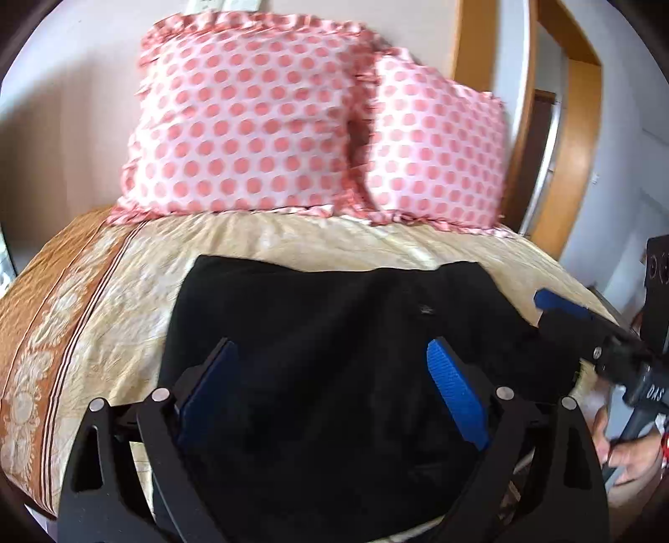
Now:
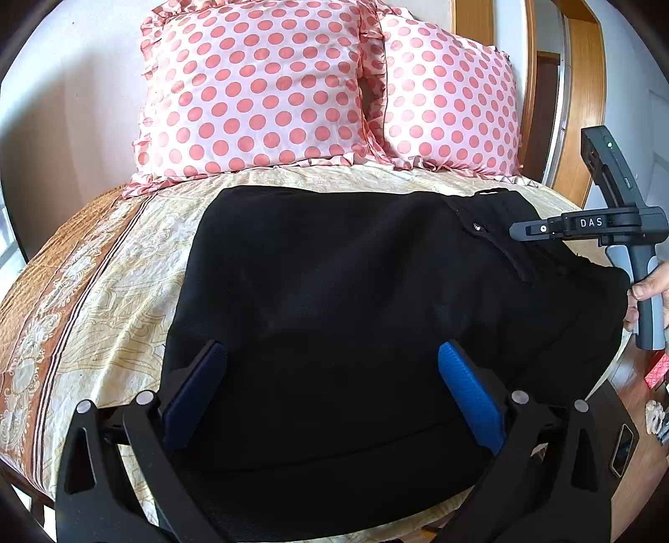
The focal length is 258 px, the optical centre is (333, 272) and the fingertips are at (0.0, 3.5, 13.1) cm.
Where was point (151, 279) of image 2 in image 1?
[136, 338]
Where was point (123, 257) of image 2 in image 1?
[109, 304]
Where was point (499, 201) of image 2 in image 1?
[460, 274]
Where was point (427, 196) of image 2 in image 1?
[386, 274]
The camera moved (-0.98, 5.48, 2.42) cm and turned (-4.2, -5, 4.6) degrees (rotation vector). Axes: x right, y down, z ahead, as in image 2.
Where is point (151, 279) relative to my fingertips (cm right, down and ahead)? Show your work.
Same point in image 1: (136, 338)
Lens distortion: too large to triangulate
Depth ≈ 17.6 cm
Right of the camera ≈ -15.2 cm
Down from the camera ≈ 0.6 cm
Offset = (right, down, depth) - fingertips = (-15.2, 0.6, 17.6) - (0.0, 3.5, 13.1) = (-15.2, -2.9, 4.5) cm
Between the fingers? no
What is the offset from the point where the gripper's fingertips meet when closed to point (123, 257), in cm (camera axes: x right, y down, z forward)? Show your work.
Same point in image 1: (109, 304)
Lens distortion: too large to triangulate
Depth ≈ 20.2 cm
Right of the camera ≈ -21.9 cm
Down from the camera ≈ -1.7 cm
Offset = (right, down, depth) - fingertips = (-21.9, -1.7, 20.2) - (0.0, 3.5, 13.1) = (-21.9, -5.2, 7.1) cm
Between the fingers? no
